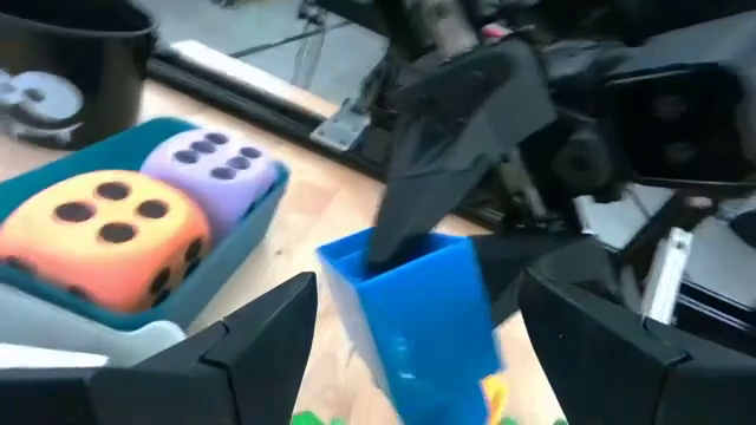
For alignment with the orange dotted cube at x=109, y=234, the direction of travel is left.
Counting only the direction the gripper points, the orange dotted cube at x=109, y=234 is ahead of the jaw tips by 8.7 centimetres.
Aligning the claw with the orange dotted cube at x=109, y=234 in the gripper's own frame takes 15.3 centimetres left and 2.1 centimetres down.
